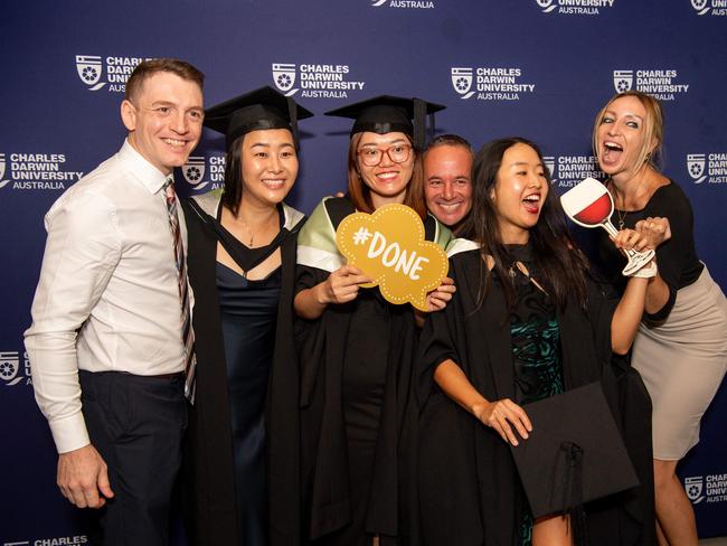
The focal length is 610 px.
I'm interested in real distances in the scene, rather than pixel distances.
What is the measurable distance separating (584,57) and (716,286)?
138cm

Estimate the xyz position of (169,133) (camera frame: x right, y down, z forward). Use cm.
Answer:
(-61, -44, 192)

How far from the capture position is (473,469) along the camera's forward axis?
82.4 inches

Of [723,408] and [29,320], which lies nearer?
[29,320]

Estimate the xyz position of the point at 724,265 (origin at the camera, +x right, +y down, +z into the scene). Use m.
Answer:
(2.01, -0.04, 3.42)

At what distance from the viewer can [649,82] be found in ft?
10.9

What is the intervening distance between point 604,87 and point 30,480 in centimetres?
349

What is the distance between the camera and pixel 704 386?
103 inches

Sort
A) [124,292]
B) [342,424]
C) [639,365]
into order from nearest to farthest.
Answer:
[124,292]
[342,424]
[639,365]

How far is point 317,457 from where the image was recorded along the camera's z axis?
2.28 meters

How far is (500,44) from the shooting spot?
3.17 m

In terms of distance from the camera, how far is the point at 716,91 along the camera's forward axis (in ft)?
11.0

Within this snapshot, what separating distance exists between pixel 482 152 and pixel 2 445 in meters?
2.54

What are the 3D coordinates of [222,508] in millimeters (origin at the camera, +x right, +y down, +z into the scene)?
(-521, 867, 2260)

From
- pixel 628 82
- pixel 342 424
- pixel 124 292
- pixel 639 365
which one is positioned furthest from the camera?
pixel 628 82

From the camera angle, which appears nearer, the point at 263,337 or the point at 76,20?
the point at 263,337

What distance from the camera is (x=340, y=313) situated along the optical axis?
2287 millimetres

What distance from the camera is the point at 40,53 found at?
275 centimetres

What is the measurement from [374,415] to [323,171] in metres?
1.32

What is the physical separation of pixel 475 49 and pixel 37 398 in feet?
8.33

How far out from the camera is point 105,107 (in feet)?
9.31

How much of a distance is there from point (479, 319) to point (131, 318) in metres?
1.10

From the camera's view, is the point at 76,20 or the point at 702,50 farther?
the point at 702,50
